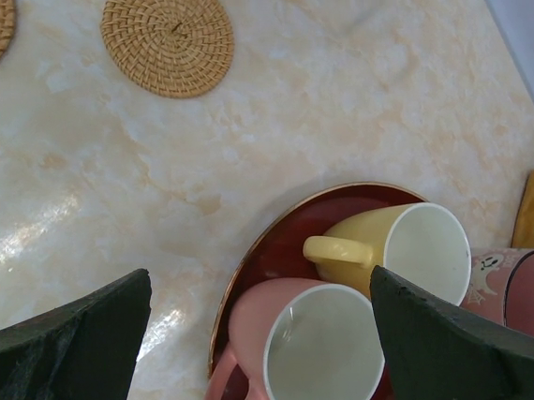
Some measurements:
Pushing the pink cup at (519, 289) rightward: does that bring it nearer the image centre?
no
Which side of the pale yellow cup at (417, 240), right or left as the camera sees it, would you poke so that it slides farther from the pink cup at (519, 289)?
right
